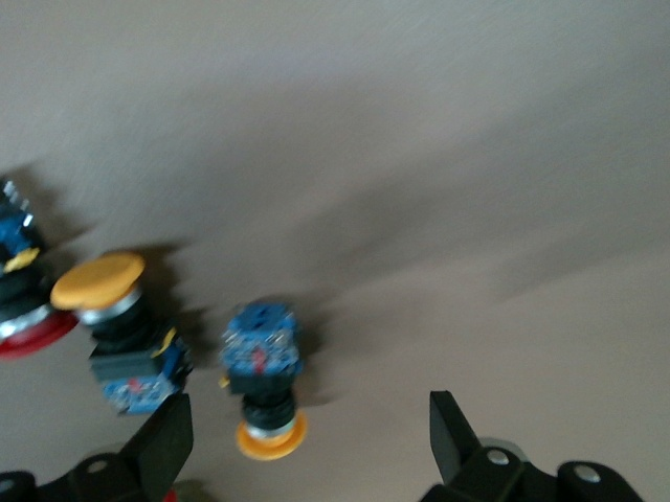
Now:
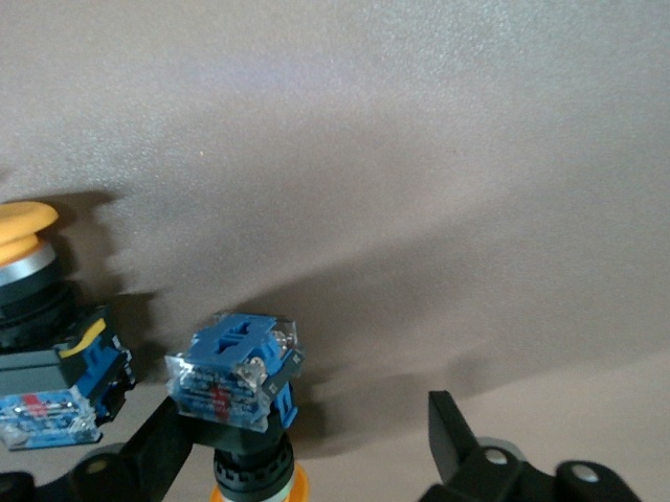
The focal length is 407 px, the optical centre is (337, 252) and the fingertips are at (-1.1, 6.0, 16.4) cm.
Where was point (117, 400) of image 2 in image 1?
[183, 380]
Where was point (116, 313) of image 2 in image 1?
[181, 322]
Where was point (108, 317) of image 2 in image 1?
[176, 325]
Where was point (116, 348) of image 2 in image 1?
[181, 346]
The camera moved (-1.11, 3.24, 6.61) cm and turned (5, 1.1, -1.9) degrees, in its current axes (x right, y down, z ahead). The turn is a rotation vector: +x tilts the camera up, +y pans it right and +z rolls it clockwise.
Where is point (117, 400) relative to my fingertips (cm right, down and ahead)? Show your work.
Match in image 1: (183, 380)
Lens distortion: small
Corrected for the turn = (183, 380) rotated by (-5, -1.1, 1.9) degrees = (164, 416)
Disparity in x = 164 − 117 = 47 px
Pixels from centre = 164 − 337 = -173 px
Depth = (focal length × move right − pixels from centre × move ahead) ÷ disparity = (407 × (-1.11) − (-173) × 6.61) ÷ 47 = (-451.77 − (-1143.53)) ÷ 47 = 691.76 ÷ 47 = 14.7 cm
Right of the camera = (x − centre x) × depth ÷ focal length = (117 − 337) × 14.7 ÷ 407 = -7.9 cm
Down from the camera = (y − centre y) × depth ÷ focal length = (400 − 252) × 14.7 ÷ 407 = 5.3 cm
From the fingertips = (right, down, depth) − fingertips = (-7.9, 5.3, 14.7) − (-1.1, 6.0, 16.4) = (-6.8, -0.7, -1.7) cm
Is that point where the fingertips would close? no
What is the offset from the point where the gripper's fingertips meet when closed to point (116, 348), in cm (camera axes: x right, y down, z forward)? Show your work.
Match in image 1: (181, 346)
Lens distortion: small
Corrected for the turn = (181, 346) rotated by (-5, -1.1, 1.9) degrees = (164, 380)
Disparity in x = 164 − 116 = 48 px
Pixels from centre = 164 − 337 = -173 px
Depth = (focal length × move right − pixels from centre × move ahead) ÷ disparity = (407 × (-1.11) − (-173) × 6.61) ÷ 48 = (-451.77 − (-1143.53)) ÷ 48 = 691.76 ÷ 48 = 14.4 cm
Right of the camera = (x − centre x) × depth ÷ focal length = (116 − 337) × 14.4 ÷ 407 = -7.8 cm
Down from the camera = (y − centre y) × depth ÷ focal length = (348 − 252) × 14.4 ÷ 407 = 3.4 cm
From the fingertips = (right, down, depth) − fingertips = (-7.8, 3.4, 14.4) − (-1.1, 6.0, 16.4) = (-6.7, -2.6, -2.0) cm
Is that point where the fingertips would close? no
